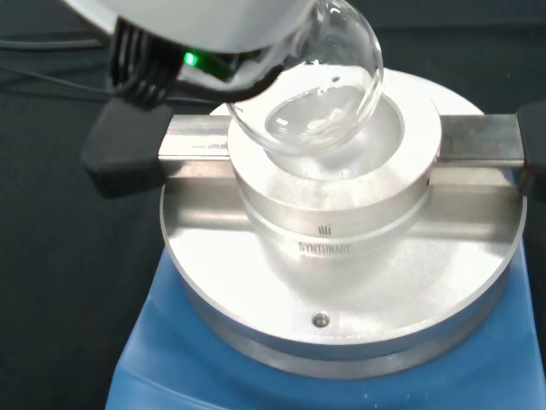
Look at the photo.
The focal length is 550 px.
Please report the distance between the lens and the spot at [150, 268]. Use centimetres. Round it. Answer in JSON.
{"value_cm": 32}
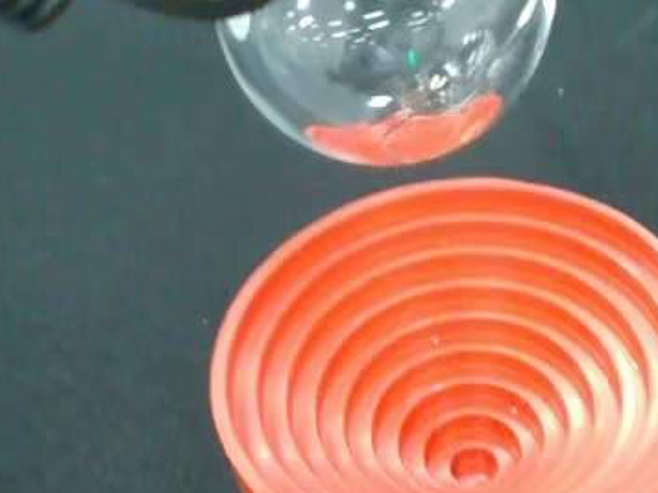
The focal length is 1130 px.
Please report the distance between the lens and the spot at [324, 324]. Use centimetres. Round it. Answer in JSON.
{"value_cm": 24}
